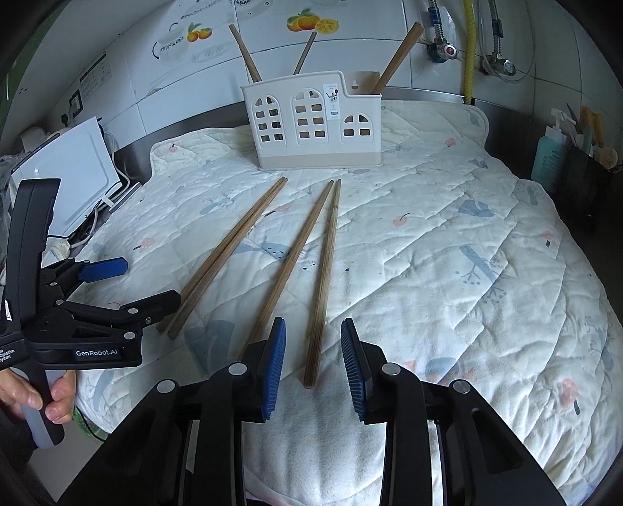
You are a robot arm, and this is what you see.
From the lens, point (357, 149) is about twelve inches away.
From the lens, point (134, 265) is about nine inches away.
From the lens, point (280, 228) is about nine inches away.
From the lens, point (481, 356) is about four inches away.
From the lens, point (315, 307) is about six inches away.
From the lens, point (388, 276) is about seven inches away.
